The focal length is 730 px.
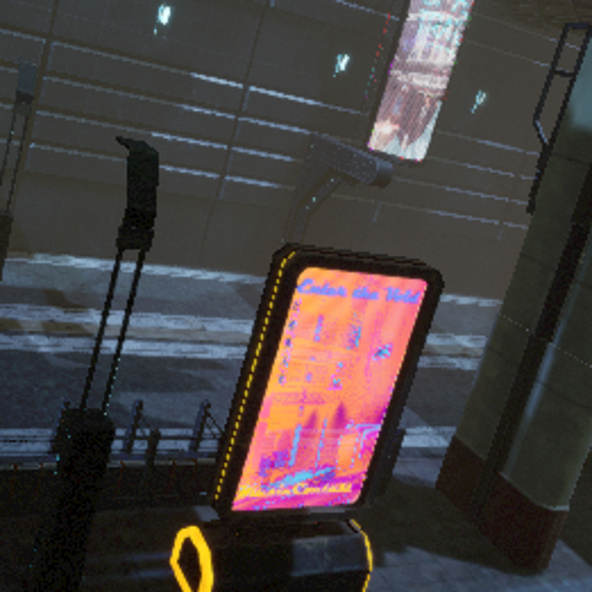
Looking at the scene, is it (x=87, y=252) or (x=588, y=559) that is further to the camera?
(x=87, y=252)

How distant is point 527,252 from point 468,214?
48.3ft

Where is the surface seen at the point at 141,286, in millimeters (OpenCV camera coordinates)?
(-4310, -354, 19956)

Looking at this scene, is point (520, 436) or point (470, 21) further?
point (470, 21)

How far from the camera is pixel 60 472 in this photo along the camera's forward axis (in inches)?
335

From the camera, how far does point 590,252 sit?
1221cm

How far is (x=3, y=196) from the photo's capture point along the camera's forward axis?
61.8 feet

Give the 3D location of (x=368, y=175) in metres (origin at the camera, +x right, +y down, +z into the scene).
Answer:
(1.95, -3.46, 20.24)

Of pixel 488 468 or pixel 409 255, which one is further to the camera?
pixel 409 255

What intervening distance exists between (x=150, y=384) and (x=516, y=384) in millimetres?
6891

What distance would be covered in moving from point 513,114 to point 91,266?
53.4 ft

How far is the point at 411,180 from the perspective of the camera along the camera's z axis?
25.6 m

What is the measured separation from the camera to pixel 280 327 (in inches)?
348

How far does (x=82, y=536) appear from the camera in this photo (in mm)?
8904

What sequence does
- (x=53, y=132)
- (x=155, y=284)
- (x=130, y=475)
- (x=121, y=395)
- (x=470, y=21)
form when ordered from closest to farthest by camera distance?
(x=130, y=475), (x=121, y=395), (x=53, y=132), (x=155, y=284), (x=470, y=21)

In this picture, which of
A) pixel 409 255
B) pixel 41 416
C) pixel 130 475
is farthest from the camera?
pixel 409 255

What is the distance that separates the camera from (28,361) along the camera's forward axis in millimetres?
14353

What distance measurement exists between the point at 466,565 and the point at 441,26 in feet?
55.4

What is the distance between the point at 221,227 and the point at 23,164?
21.4ft

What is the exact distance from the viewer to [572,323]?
1248 cm

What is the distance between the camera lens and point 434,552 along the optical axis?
13046 millimetres

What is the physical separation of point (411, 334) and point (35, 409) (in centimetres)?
690

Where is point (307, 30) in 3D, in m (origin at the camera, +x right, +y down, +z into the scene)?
(0.35, -8.16, 21.30)
